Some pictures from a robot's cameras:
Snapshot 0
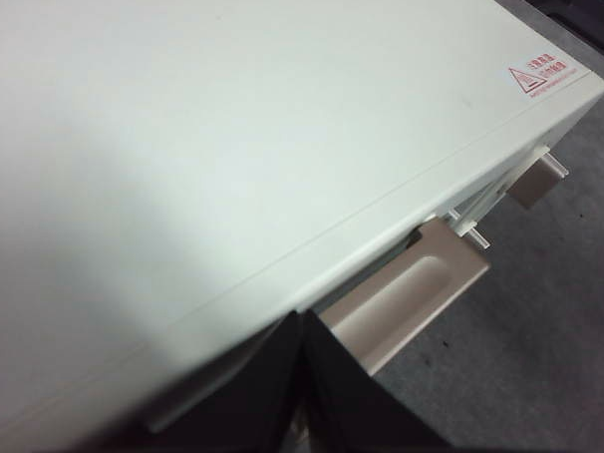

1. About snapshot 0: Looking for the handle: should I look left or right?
right
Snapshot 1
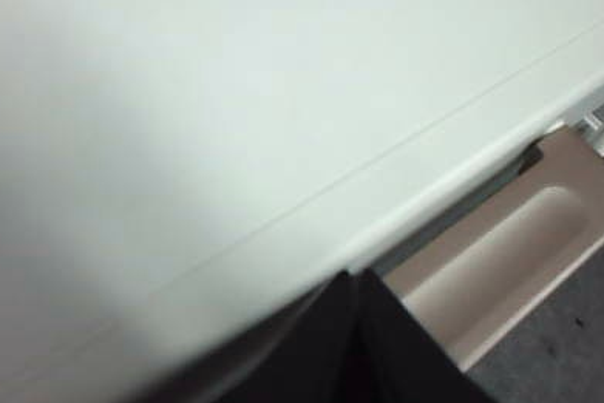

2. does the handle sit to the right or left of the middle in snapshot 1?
right
